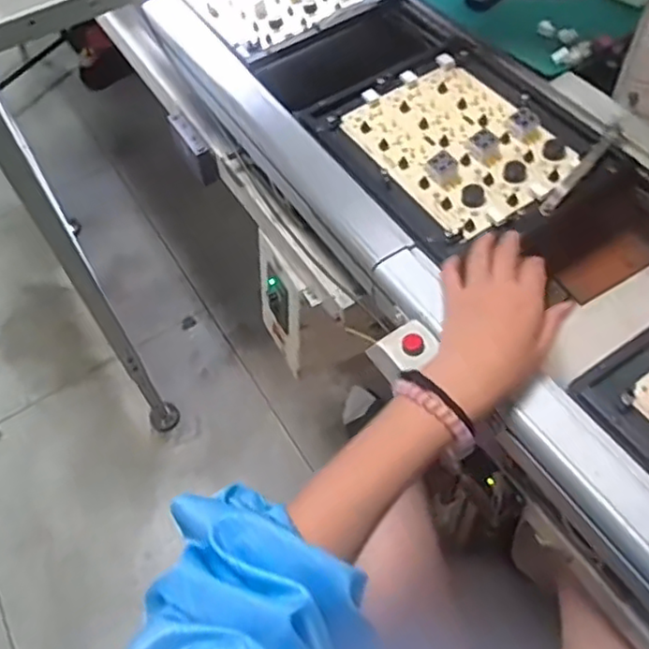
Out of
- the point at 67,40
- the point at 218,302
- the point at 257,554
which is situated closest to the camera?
the point at 257,554

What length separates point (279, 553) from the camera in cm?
39.0

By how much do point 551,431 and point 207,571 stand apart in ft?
0.873

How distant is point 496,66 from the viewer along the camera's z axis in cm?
72.8

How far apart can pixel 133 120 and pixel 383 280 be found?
1.439m

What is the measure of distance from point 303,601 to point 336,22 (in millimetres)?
691

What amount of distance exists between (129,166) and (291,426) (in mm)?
909

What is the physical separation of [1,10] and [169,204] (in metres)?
1.023

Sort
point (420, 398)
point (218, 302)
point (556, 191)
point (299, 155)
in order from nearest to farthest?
point (420, 398) < point (556, 191) < point (299, 155) < point (218, 302)

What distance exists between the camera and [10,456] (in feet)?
4.139

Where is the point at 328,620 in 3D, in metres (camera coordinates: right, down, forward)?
(0.002, 0.167, 0.381)

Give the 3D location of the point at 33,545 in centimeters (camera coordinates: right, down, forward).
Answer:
(-53.2, 39.9, 119.5)

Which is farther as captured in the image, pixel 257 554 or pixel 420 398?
pixel 420 398

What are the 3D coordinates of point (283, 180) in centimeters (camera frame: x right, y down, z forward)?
(-4.6, -16.1, 69.9)

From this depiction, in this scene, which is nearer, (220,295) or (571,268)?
(571,268)

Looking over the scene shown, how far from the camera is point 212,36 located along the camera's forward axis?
0.791 meters

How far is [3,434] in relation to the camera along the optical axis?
4.346 ft

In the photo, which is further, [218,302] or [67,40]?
[67,40]

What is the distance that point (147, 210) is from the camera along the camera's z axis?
166.5 centimetres

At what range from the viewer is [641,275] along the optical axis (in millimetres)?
690

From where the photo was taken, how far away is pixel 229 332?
56.66 inches

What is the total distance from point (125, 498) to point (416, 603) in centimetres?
74.0

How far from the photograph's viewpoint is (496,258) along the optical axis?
534 millimetres
